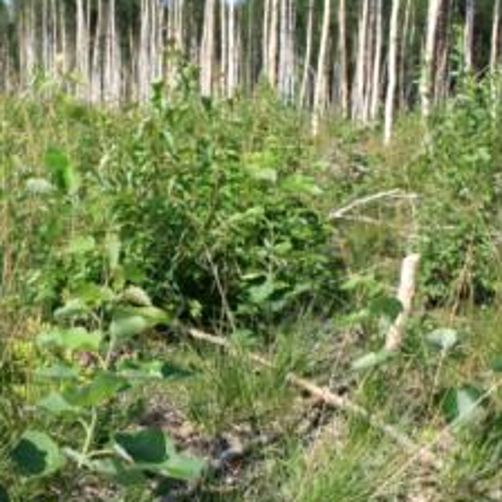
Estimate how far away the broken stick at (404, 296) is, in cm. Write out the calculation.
Edge pixels: (414, 251), (391, 352)
Actual size ~ 36.3 cm
Size in pixels = sqrt((414 - 391)**2 + (352 - 251)**2) = 104 px
Focal length ~ 850 px
Depth = focal length * actual size / size in pixels = 850 * 36.3 / 104 = 296.7 cm
